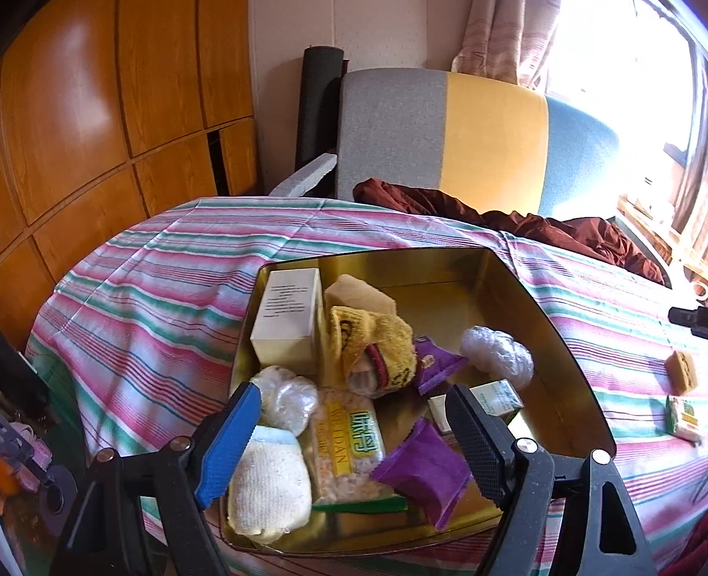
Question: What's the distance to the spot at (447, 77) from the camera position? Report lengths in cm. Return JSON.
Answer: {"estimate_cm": 76.3}

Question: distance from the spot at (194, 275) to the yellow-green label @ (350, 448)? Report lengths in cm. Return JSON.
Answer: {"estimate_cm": 34.6}

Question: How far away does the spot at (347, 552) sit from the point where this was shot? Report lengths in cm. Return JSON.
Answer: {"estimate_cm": 12.6}

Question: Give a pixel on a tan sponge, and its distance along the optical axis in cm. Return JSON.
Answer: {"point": [358, 292], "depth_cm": 25.7}

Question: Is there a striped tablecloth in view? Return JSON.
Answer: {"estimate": true}

